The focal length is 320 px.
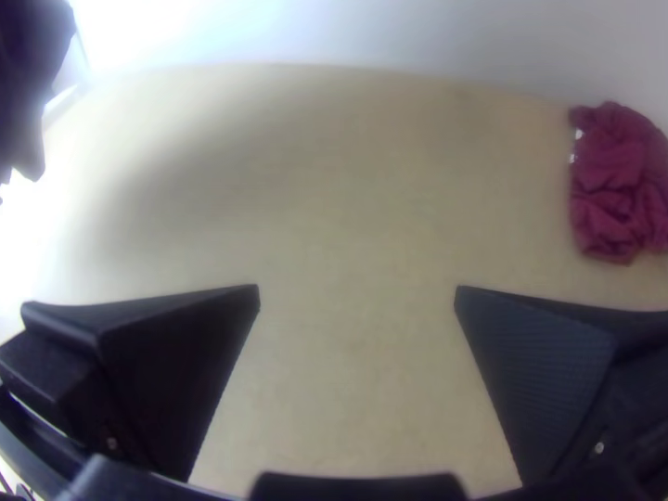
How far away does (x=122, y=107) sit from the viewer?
471 millimetres

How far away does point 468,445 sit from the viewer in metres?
0.163

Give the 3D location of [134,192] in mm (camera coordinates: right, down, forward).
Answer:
(-240, -61, 322)

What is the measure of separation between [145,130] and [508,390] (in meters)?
0.517

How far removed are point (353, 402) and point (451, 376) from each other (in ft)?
0.217

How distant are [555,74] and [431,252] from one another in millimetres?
471

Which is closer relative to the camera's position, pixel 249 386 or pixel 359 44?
pixel 249 386

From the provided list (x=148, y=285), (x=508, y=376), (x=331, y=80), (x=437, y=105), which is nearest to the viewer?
(x=508, y=376)

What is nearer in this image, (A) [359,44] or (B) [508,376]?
(B) [508,376]

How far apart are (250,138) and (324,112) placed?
0.319 feet

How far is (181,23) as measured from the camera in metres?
0.555

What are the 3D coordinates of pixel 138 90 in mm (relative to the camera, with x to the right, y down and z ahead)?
(-412, -310, 504)

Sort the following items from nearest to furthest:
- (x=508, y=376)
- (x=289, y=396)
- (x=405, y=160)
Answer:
(x=508, y=376)
(x=289, y=396)
(x=405, y=160)

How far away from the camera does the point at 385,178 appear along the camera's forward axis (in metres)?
0.297

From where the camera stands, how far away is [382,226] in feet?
0.872

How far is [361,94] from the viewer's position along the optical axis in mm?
391

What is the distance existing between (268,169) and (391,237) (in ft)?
0.490

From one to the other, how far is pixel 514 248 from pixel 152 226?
1.122 ft

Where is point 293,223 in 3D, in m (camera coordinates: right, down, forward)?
(-0.035, -0.023, 0.276)

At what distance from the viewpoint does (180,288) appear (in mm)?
247

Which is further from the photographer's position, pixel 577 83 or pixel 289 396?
pixel 577 83

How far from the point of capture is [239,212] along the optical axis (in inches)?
11.33

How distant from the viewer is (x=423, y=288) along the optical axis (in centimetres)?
23.1
